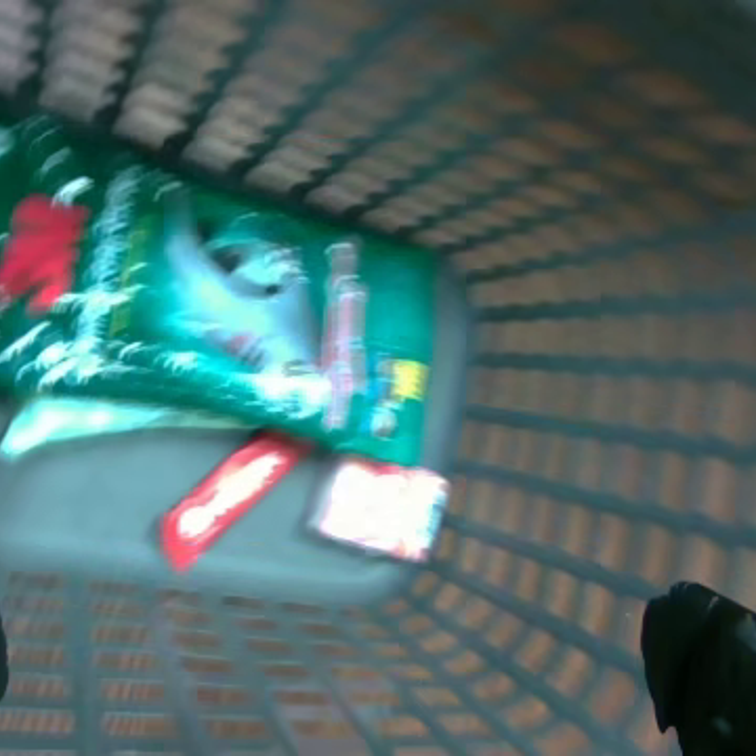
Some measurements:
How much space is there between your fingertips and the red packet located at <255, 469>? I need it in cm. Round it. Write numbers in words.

thirty centimetres

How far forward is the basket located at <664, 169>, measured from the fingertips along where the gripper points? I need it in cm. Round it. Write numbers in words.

twenty-two centimetres

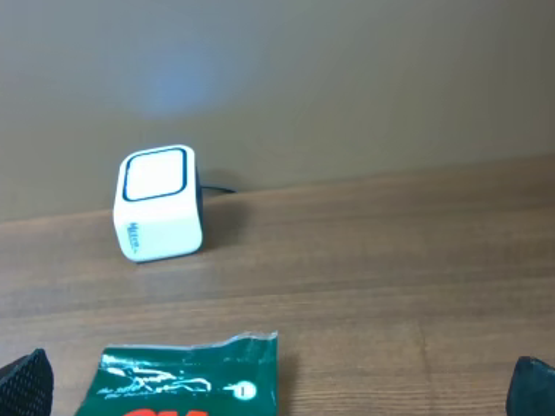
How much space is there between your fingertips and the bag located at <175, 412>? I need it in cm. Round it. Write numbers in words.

twenty-four centimetres

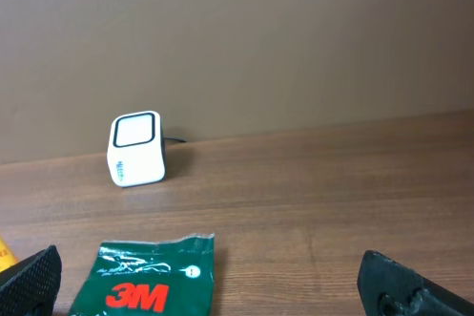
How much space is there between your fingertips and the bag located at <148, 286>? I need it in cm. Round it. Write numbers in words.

twenty-four centimetres

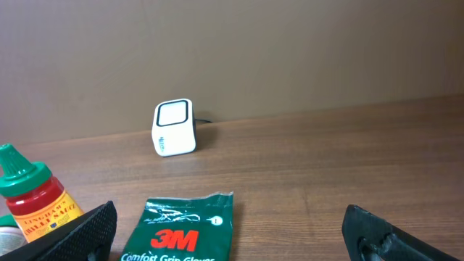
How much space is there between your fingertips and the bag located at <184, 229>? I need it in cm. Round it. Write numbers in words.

twenty-four centimetres

